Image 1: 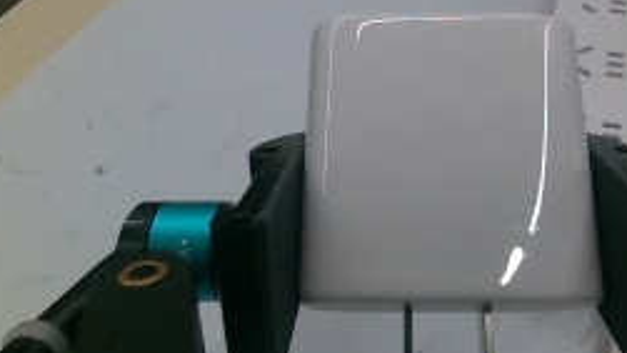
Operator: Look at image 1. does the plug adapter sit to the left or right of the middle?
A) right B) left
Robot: A)
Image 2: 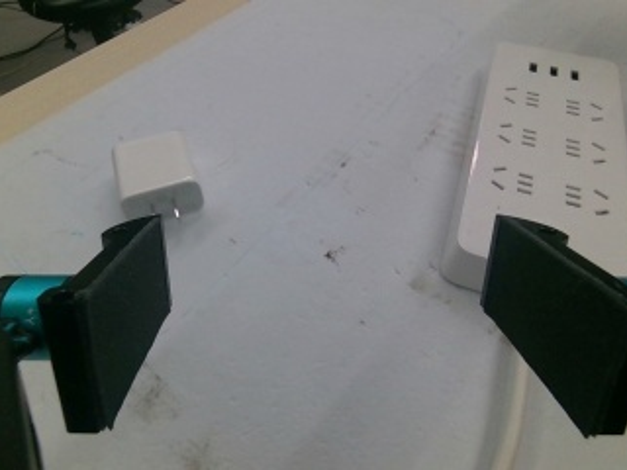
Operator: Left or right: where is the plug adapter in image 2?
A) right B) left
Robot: B)
